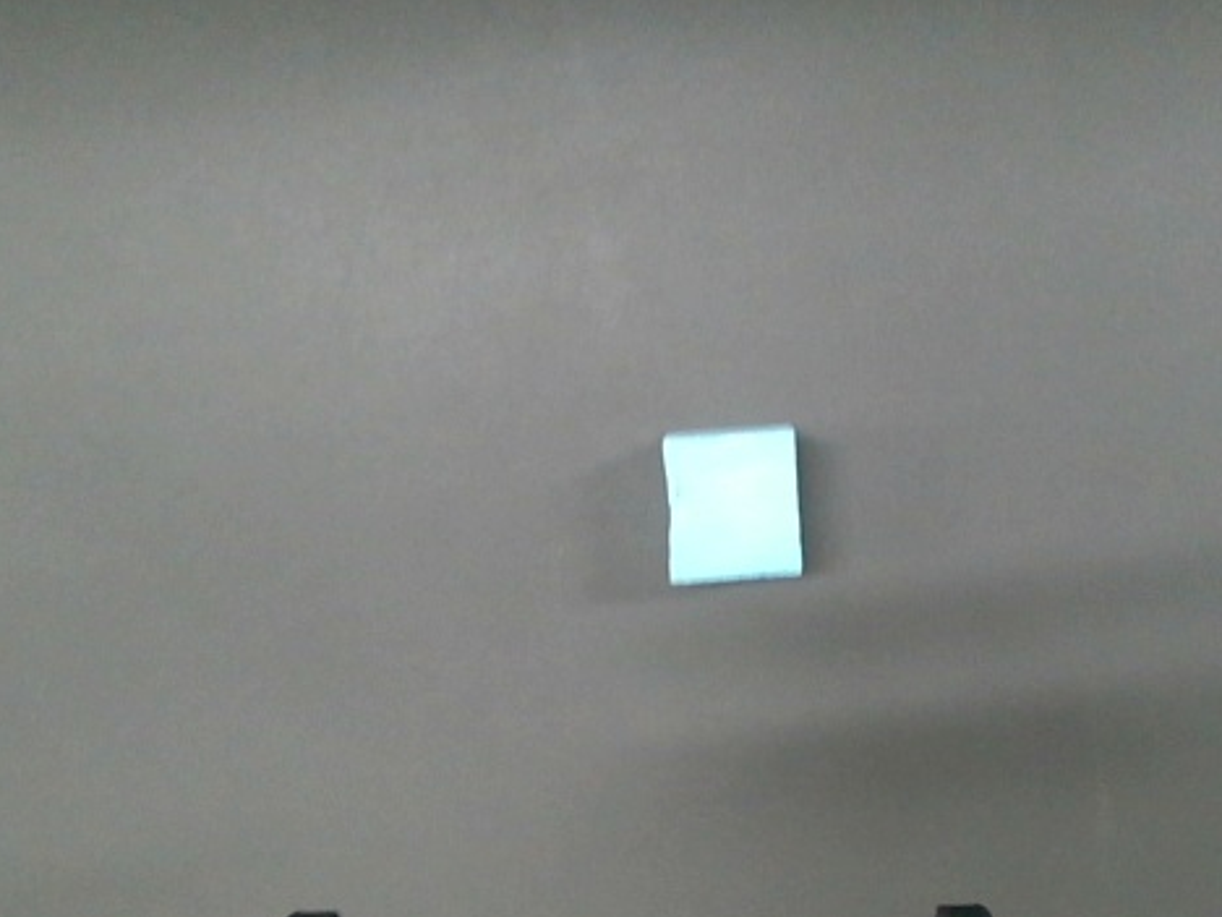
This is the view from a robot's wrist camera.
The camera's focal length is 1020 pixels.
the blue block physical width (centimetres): 5.4
